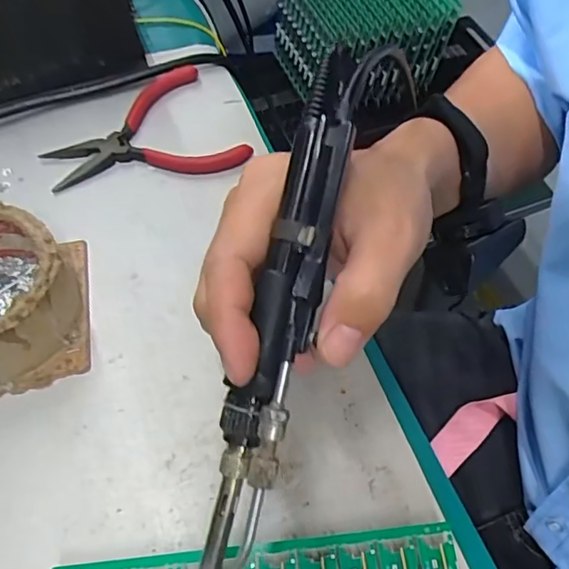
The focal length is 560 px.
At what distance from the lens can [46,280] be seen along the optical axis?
0.910ft

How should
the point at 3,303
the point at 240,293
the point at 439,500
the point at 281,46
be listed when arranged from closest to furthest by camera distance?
the point at 240,293 → the point at 439,500 → the point at 3,303 → the point at 281,46

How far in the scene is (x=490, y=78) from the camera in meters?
0.361

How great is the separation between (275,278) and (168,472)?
0.119m

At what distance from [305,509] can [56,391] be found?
140 mm

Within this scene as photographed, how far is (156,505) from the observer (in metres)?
0.256

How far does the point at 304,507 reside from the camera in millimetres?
251

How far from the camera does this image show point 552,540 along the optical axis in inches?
14.46

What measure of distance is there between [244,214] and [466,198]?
152mm

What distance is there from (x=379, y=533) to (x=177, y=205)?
233 millimetres

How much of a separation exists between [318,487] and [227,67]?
31.8cm

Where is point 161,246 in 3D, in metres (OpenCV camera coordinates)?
(-0.073, -0.022, 0.344)

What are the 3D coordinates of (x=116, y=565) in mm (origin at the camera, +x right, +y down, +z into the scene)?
(-69, 116, 228)

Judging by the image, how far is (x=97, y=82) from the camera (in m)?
0.413

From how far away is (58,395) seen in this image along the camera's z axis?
289 mm

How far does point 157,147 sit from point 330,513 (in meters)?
0.251

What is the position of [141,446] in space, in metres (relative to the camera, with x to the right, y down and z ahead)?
(-0.069, 0.079, 0.272)

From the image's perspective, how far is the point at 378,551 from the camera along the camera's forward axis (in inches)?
8.82

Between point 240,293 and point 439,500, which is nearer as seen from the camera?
point 240,293

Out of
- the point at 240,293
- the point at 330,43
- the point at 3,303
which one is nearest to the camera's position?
the point at 240,293

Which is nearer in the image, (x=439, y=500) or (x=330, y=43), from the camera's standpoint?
(x=439, y=500)

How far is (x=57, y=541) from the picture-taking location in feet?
0.813
